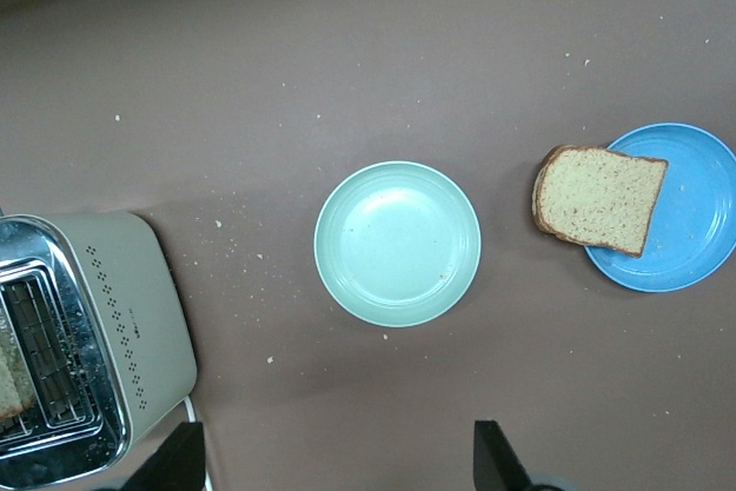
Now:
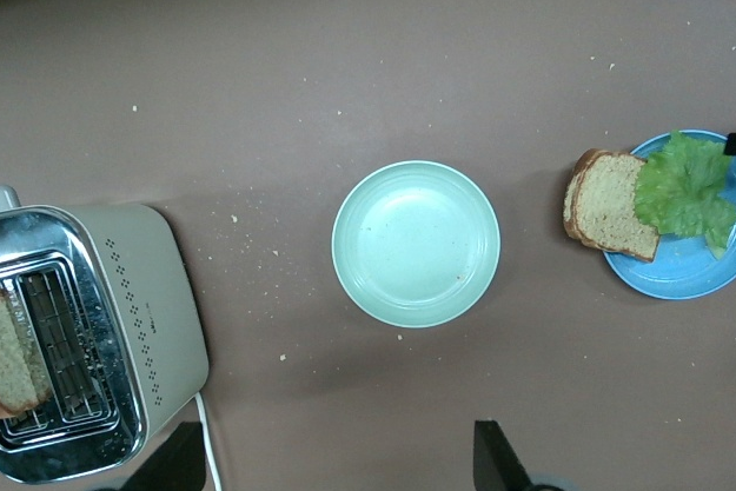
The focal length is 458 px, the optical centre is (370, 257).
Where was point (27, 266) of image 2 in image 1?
[9, 275]
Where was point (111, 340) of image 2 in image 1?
[92, 346]
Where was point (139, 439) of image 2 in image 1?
[123, 443]
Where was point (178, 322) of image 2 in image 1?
[163, 326]
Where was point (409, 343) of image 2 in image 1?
[395, 342]
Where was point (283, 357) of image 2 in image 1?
[270, 359]
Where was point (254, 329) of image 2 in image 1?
[241, 332]
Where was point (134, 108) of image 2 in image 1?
[117, 118]
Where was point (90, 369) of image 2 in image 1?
[72, 374]
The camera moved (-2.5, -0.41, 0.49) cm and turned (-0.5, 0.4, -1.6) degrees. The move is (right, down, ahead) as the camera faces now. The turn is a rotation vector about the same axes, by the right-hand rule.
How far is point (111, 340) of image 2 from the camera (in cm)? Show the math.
In image 1: (92, 346)
Lens distortion: small
With the camera's turn undone = (92, 346) rotated by (0.5, -0.4, 1.6) degrees = (86, 334)
Shift in x = 86 - 111 = -25 px
Pixels from centre = 86 - 370 = -284 px
Depth = (focal length * move right - pixels from centre * move ahead) / shift = (458 * (-2.5) - (-284) * 0.49) / (-25) = (-1145 - (-139.16)) / (-25) = -1005.84 / (-25) = 40.2 cm
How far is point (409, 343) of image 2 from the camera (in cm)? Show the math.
In image 1: (395, 342)
Lens distortion: small
With the camera's turn undone = (395, 342) rotated by (0.5, -0.4, 1.6) degrees = (389, 338)
Shift in x = 389 - 409 = -20 px
Pixels from centre = 389 - 370 = 19 px
Depth = (focal length * move right - pixels from centre * move ahead) / shift = (458 * (-2.5) - 19 * 0.49) / (-20) = (-1145 - 9.31) / (-20) = -1154.31 / (-20) = 57.7 cm
